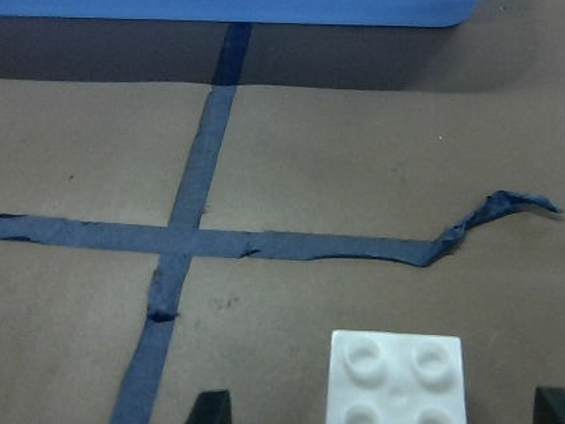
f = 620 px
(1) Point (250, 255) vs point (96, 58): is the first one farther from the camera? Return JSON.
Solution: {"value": false}
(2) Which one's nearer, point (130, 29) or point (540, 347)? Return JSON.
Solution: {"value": "point (540, 347)"}
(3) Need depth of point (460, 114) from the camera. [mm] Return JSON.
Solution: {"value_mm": 225}
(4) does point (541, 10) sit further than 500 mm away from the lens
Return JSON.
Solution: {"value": false}
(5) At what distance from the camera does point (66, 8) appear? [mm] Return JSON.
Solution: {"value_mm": 262}
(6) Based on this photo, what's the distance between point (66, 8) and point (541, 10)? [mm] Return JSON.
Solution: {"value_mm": 202}
